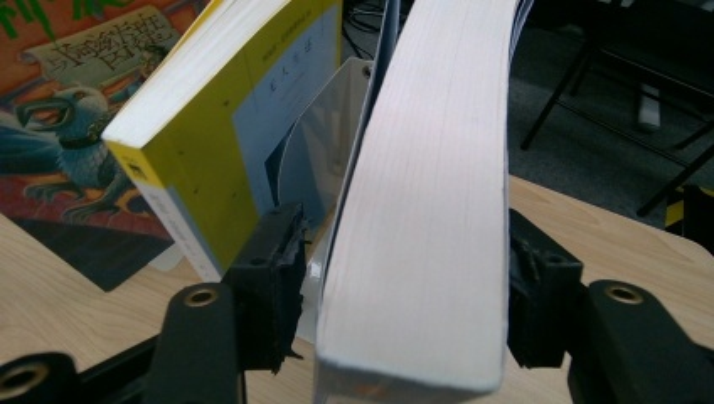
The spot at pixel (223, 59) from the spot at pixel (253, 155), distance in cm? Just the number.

5.1

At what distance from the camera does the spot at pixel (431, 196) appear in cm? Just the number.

8.4

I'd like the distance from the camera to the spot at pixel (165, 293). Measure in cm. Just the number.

30.4

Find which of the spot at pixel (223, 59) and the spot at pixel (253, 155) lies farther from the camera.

spot at pixel (253, 155)

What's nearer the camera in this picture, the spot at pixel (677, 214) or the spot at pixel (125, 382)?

spot at pixel (125, 382)

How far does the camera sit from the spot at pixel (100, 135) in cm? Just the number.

22.8

